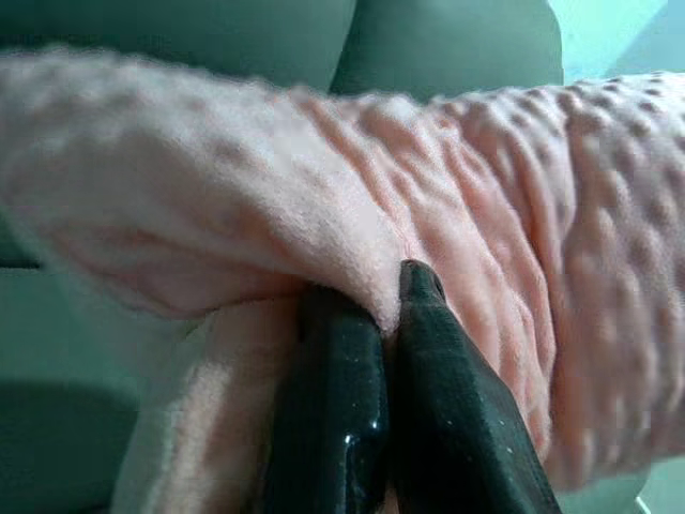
### Estimate the distance from the camera to point (512, 146). I need it in centimetres. Round it.
The camera is 14cm from point (512, 146).

### From where this photo was taken, how far away is point (276, 195)? I need it in centimetres. Round it.
Depth: 8cm.

### Checking: how far is point (611, 324) from my camera right now? I need it in centimetres. Round it.
Somewhere near 12cm.

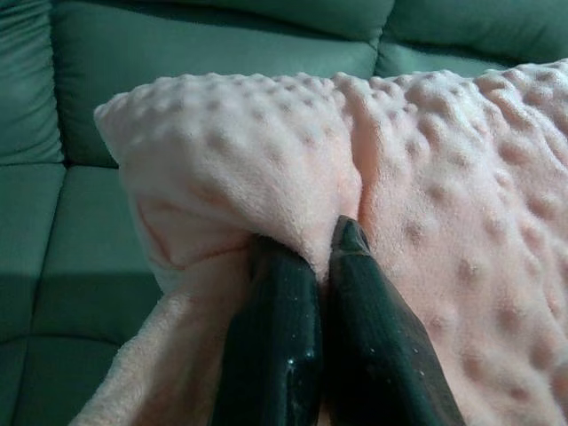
### Estimate the distance from the camera to point (407, 271). I need it in centimetres. Round it.
The camera is 10cm from point (407, 271).

### From where this photo was taken, how far away is point (190, 147)? I need it in centimetres. Round it.
Depth: 9cm.

### Checking: how far is point (310, 185) from my camera right now? I need it in centimetres. Round it.
Somewhere near 9cm.

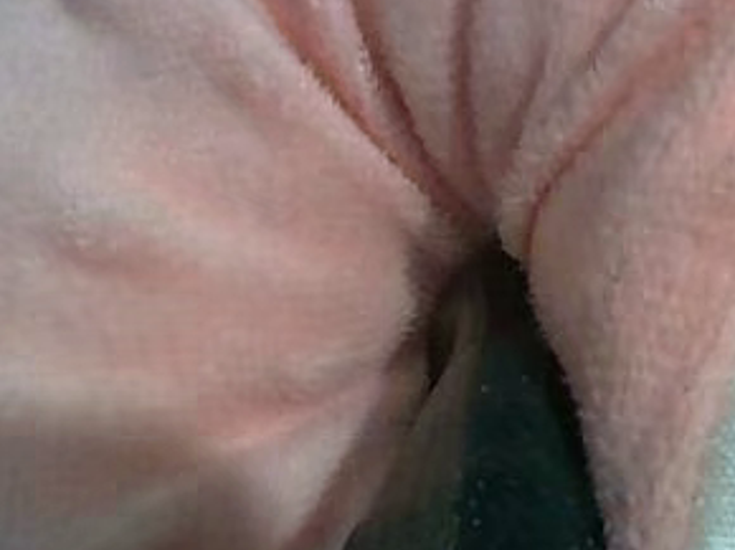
### Estimate the distance from the camera to point (647, 434). I need it in centimetres. Round it.
The camera is 6cm from point (647, 434).

### From where this photo was taken, how far away is point (178, 183)? I need it in centimetres. Round it.
Depth: 10cm.

### Checking: how far is point (206, 72) from my camera right now? I need it in centimetres. Round it.
Somewhere near 10cm.

